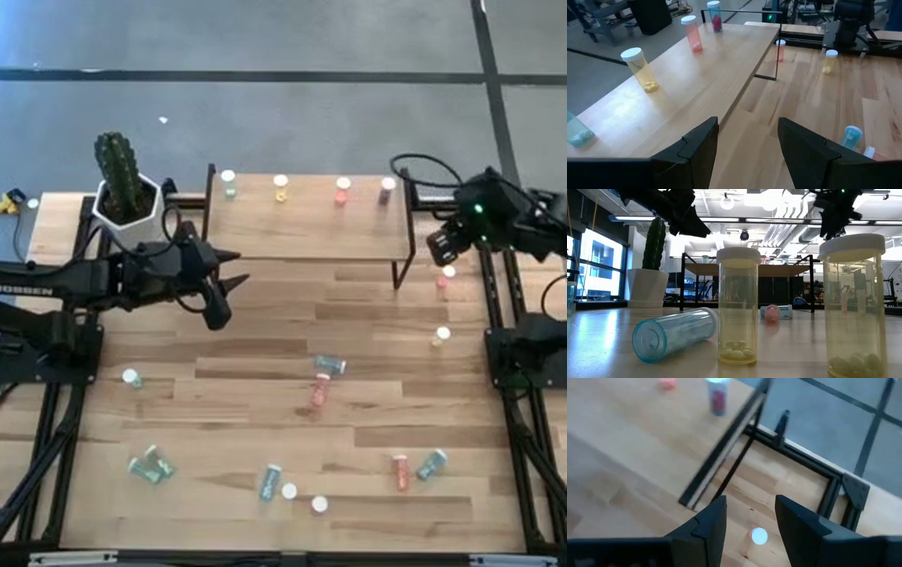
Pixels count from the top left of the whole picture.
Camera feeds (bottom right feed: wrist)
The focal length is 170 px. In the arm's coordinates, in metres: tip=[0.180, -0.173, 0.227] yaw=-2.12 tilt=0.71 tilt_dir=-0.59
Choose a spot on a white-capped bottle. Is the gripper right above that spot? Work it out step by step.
White-capped bottle: at (759, 536)
Where the gripper would land: (739, 524)
Gap right in the image ≈ 0.031 m
Gap up in the image ≈ -0.022 m
Image right, in the arm's axes = (cos(yaw), sin(yaw)) = (cos(-2.12), sin(-2.12)) = (-0.522, -0.853)
Image up, in the arm's axes = (-sin(yaw), cos(yaw)) = (0.853, -0.522)
Move = gap right × image right + gap up × image up = 0.031 × (-0.522, -0.853) + (-0.022) × (0.853, -0.522) = (-0.035, -0.015) m
New position = tip + move = (0.180, -0.173) + (-0.035, -0.015) = (0.145, -0.188) m
Length of the move = √((-0.035)² + (-0.015)²) = 0.038 m
Lined up (within 0.02 m)? 0.038 ≥ 0.02, so no
